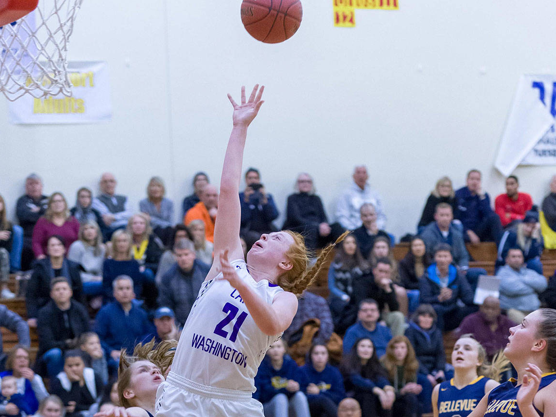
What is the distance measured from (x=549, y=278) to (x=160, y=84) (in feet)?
20.6

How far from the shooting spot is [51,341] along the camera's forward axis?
46.6 ft

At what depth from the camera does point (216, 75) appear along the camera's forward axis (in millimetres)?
21303

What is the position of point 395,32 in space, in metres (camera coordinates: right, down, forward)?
(1.78, -2.65, 22.63)

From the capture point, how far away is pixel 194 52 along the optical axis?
69.6 ft

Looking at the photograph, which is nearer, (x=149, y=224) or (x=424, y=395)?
(x=424, y=395)

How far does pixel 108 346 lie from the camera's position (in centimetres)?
1449

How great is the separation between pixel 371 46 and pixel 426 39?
94cm

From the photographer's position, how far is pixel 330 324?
50.9 ft

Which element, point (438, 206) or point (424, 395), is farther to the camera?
point (438, 206)

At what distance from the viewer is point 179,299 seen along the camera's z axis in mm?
15194

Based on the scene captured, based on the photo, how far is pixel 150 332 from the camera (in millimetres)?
14641

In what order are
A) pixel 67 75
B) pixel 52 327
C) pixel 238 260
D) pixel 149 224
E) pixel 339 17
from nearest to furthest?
1. pixel 238 260
2. pixel 67 75
3. pixel 52 327
4. pixel 149 224
5. pixel 339 17

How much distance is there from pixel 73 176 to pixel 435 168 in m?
5.75

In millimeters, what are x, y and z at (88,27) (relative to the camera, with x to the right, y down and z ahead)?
(-2567, -2460, 20408)

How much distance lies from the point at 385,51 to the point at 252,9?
14.3 metres

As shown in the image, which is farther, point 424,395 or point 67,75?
point 424,395

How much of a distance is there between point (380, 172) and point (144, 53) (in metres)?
4.10

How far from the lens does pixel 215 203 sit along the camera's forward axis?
1846 cm

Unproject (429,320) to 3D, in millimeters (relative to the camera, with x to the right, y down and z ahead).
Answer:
(1559, 1151, 15435)

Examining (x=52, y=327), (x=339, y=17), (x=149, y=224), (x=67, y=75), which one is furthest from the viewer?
(x=339, y=17)

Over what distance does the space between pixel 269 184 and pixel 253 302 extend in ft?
53.3

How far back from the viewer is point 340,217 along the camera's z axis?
66.9 feet
